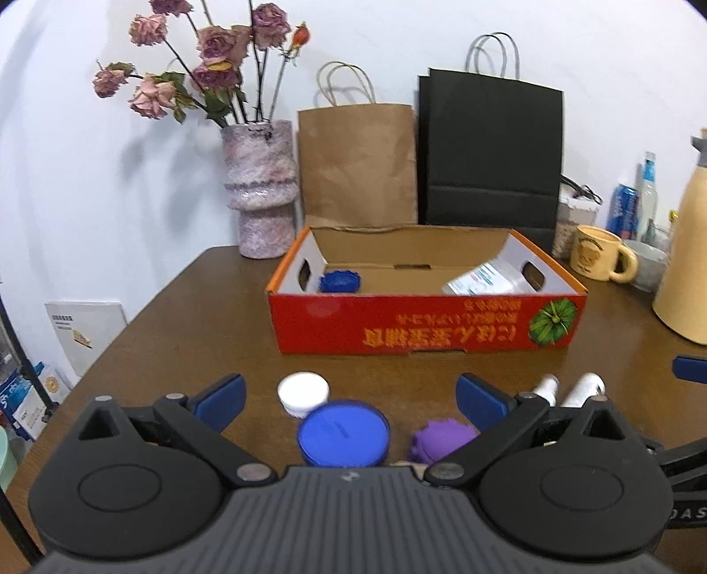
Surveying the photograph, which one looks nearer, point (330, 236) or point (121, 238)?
point (330, 236)

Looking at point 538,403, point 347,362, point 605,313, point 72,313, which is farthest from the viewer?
point 72,313

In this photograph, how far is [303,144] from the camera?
549mm

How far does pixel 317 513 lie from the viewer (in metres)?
0.047

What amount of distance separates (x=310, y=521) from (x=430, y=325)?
27.0 cm

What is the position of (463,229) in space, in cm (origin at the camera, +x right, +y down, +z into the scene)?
(17.3, -10.1, 48.5)

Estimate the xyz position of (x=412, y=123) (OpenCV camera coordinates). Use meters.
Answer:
(0.106, -0.301, 0.516)

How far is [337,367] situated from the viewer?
311 mm

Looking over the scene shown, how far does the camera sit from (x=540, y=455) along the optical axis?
5.8 centimetres

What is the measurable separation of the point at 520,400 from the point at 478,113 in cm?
50.5

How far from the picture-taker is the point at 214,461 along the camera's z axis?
0.061 metres

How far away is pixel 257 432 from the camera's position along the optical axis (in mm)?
239

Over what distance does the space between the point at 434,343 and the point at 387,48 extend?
0.538 m

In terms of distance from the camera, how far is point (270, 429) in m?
0.241

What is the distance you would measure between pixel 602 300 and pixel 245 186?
1.983 ft

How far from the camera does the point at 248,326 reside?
1.240 ft

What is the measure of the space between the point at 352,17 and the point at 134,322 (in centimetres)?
64.3

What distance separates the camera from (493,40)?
46.1cm

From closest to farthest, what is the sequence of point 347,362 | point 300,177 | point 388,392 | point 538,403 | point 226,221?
point 538,403
point 388,392
point 347,362
point 300,177
point 226,221

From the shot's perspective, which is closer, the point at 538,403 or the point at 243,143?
the point at 538,403

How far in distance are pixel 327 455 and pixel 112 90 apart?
0.650 metres

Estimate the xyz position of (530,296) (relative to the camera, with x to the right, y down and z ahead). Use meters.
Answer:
(0.171, 0.001, 0.284)
